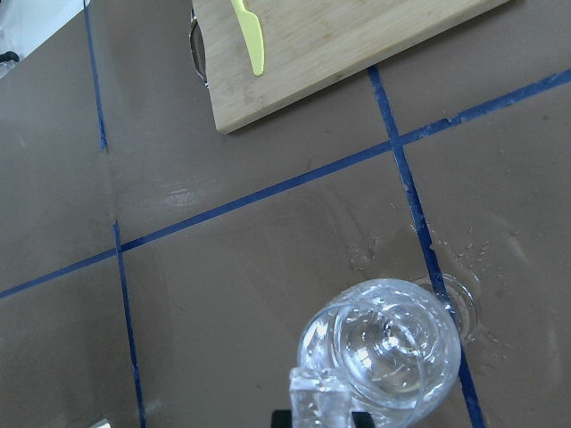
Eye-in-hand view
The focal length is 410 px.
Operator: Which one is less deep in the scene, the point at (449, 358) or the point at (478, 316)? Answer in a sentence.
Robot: The point at (449, 358) sits closer.
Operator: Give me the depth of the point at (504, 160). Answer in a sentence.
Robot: The point at (504, 160) sits about 347 millimetres away.
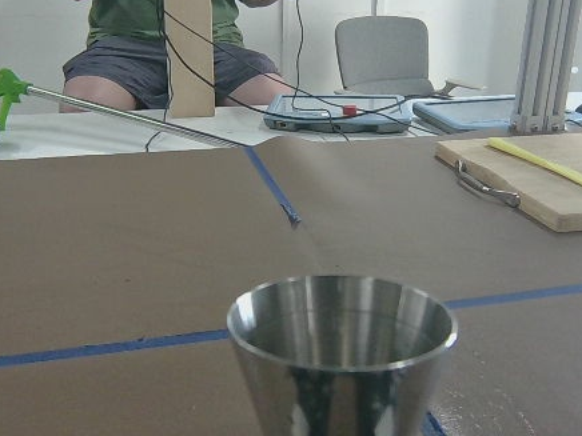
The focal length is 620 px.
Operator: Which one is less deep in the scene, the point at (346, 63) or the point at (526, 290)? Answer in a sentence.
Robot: The point at (526, 290) sits closer.
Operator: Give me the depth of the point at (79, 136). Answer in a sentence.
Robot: The point at (79, 136) sits about 1174 millimetres away.
